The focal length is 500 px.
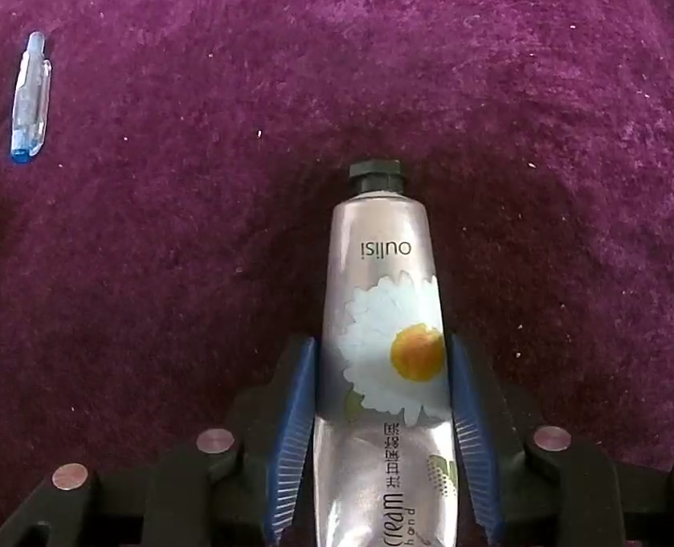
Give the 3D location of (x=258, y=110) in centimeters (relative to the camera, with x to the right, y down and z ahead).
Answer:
(-2.7, -5.4, 15.9)

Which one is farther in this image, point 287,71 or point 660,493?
point 287,71

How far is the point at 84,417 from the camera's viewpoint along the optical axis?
0.142 m

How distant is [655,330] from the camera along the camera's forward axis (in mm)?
121

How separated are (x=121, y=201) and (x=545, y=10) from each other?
169 mm

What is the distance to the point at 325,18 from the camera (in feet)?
0.542

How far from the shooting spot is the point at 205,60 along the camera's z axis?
16.8 centimetres

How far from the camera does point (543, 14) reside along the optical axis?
15.3 centimetres

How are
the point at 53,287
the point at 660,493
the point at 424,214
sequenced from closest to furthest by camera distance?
the point at 660,493, the point at 424,214, the point at 53,287

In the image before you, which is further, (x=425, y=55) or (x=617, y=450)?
(x=425, y=55)

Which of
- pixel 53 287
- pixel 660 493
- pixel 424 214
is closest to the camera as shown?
pixel 660 493

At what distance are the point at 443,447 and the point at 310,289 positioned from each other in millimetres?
60

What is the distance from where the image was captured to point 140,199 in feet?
0.517

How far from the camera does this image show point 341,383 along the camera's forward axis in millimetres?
112

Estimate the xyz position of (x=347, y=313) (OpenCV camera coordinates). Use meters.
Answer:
(0.002, 0.010, 0.119)

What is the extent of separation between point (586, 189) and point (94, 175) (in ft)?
0.551

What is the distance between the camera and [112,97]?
171 millimetres

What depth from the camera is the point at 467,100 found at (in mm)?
149

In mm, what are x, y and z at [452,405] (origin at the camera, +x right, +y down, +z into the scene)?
(26, 30, 108)

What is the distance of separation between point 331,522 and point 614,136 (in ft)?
0.460

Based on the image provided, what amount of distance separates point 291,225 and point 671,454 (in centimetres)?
13.3

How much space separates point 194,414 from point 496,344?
8.8 centimetres

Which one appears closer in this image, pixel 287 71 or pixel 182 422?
pixel 182 422
